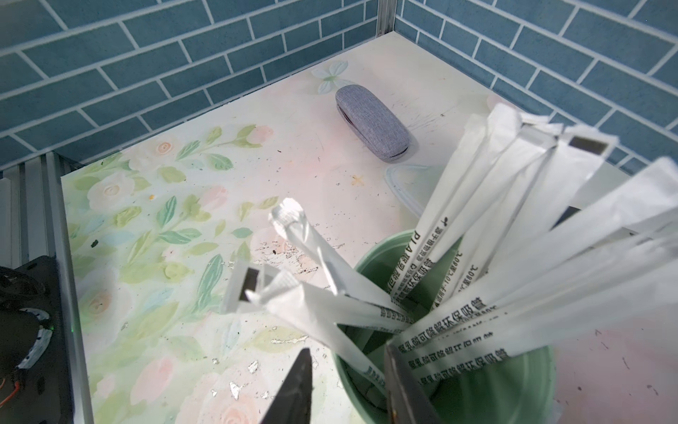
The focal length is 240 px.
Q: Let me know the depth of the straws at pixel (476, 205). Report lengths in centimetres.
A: 11.8 centimetres
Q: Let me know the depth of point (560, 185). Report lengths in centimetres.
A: 9.6 centimetres
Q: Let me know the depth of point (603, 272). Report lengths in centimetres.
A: 9.1 centimetres
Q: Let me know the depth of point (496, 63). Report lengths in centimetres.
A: 46.0 centimetres
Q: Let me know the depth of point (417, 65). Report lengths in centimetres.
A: 50.0 centimetres
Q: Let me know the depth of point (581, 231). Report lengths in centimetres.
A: 9.4 centimetres
